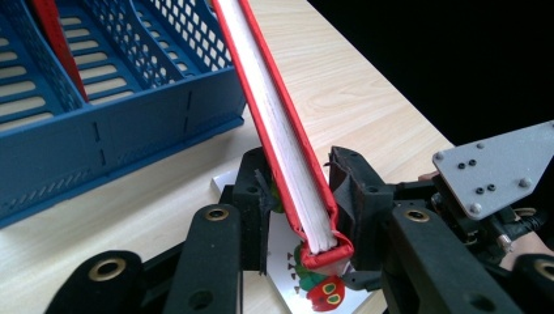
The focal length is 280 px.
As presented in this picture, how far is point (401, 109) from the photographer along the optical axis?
51.1 centimetres

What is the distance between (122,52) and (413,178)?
0.42 metres

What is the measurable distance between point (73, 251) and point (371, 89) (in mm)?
483

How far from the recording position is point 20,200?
21.7 cm

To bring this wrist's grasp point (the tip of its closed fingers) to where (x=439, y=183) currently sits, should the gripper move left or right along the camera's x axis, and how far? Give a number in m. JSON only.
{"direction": "right", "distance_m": 0.118}

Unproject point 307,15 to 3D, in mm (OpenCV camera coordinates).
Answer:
(66, -297, 591)

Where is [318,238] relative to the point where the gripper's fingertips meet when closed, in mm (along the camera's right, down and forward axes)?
(3, 17, -29)

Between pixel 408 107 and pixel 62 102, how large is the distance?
517mm

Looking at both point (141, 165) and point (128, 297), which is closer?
point (128, 297)

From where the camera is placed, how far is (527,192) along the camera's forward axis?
0.17 metres

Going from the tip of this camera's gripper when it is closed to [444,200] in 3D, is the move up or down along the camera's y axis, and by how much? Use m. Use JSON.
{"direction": "down", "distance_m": 0.027}

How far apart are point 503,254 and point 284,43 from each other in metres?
0.43

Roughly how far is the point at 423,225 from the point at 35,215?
287 mm

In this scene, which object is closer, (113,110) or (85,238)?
(113,110)

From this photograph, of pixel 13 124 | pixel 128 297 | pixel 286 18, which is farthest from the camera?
pixel 286 18

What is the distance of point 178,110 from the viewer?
10.41 inches

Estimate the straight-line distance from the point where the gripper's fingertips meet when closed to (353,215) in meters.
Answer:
0.03

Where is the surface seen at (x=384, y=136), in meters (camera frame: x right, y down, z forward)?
(0.172, -0.032, 0.449)

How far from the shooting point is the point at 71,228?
23.5cm

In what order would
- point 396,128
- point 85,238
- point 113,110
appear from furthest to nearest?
point 396,128, point 85,238, point 113,110

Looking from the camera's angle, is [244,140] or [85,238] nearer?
[85,238]

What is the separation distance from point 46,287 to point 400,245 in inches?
10.14

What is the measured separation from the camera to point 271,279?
0.866 ft

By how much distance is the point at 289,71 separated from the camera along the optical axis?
0.46 m

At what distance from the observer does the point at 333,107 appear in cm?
44.6

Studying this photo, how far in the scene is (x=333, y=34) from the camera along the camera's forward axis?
582 mm

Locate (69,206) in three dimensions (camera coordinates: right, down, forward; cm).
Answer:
(-17.9, 4.3, 24.4)
